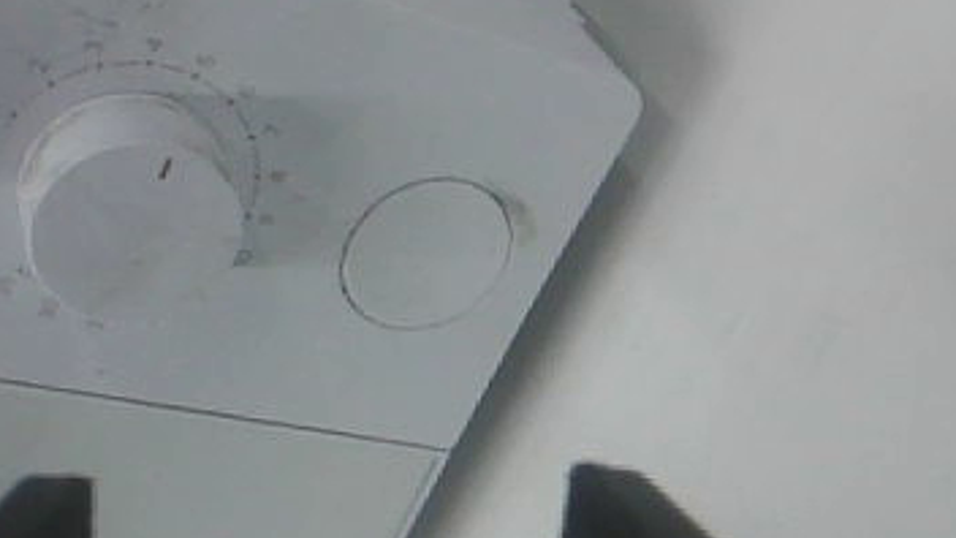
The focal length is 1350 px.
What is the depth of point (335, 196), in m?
0.251
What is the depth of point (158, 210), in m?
0.225
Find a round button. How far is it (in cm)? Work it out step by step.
Pixel: (427, 251)
Edge pixels: (362, 316), (487, 191)
Apparent span = √((487 - 362)² + (316 - 191)²) = 177 px
Real span ≈ 3.5 cm
Distance = focal length × real span / apparent span = 1350 × 3.5 / 177 = 26.7 cm
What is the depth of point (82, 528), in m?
0.114
